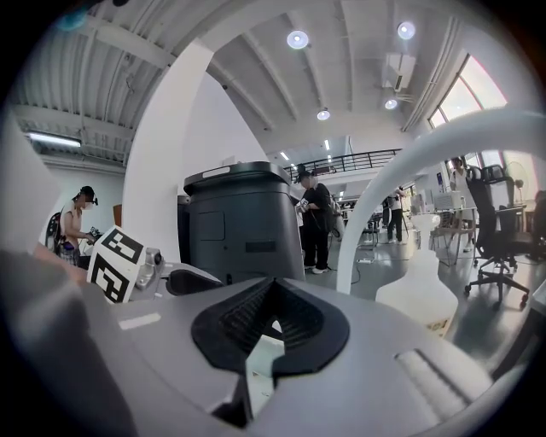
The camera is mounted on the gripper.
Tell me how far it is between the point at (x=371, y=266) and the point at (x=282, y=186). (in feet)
about 7.3 feet

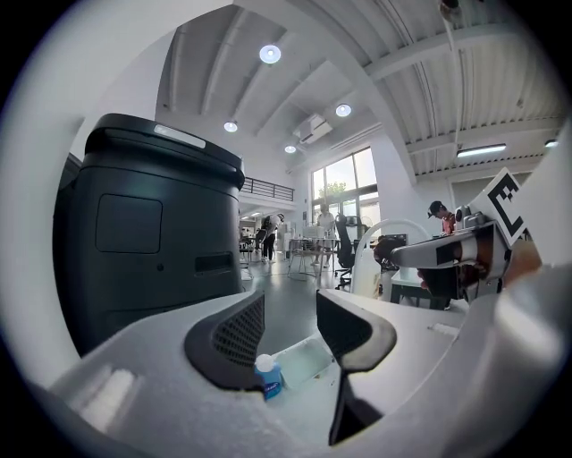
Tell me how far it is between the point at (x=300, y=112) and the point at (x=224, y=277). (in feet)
about 19.9 feet

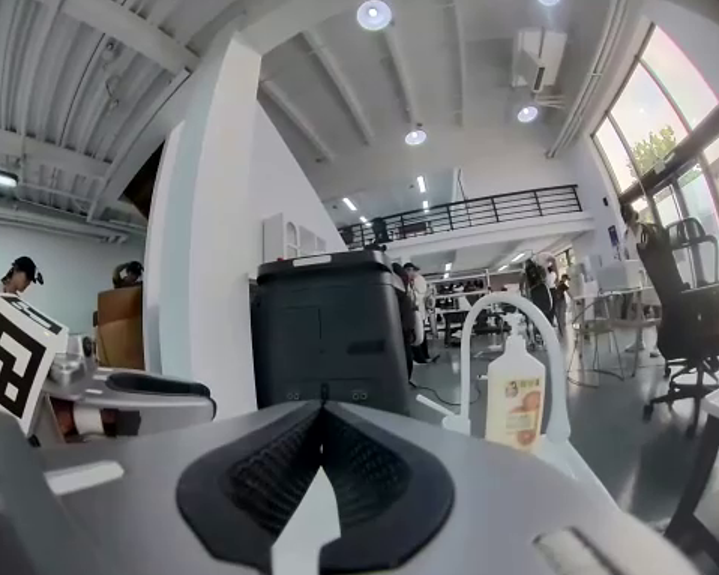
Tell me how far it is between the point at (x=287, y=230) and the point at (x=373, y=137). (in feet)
about 16.0 feet

